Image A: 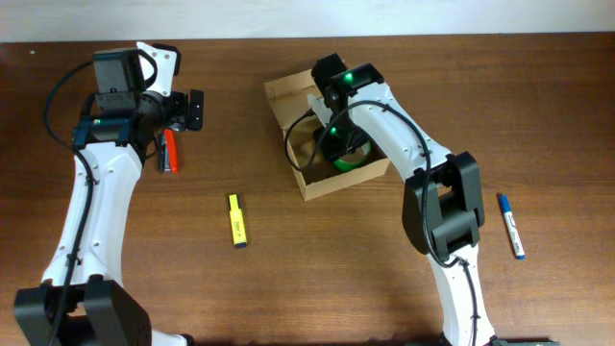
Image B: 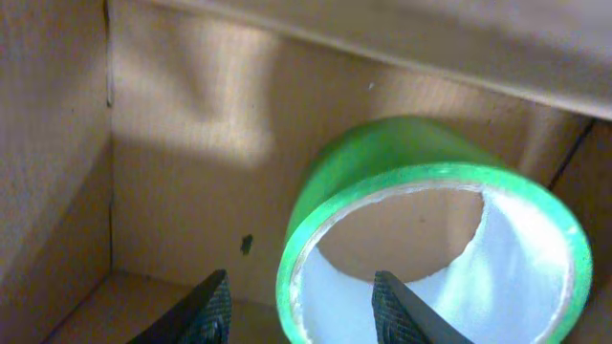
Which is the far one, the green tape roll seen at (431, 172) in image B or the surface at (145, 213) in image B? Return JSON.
{"value": "surface at (145, 213) in image B"}
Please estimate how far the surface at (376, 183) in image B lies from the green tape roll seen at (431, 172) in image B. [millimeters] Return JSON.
{"value_mm": 14}
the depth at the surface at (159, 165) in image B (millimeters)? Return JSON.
{"value_mm": 135}
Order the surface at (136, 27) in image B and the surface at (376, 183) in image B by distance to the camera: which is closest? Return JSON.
{"value": "surface at (376, 183) in image B"}
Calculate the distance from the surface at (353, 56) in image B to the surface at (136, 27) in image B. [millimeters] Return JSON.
{"value_mm": 81}
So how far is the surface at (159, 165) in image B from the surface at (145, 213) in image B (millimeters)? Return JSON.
{"value_mm": 27}
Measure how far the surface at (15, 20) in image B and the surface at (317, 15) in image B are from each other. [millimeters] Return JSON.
{"value_mm": 86}
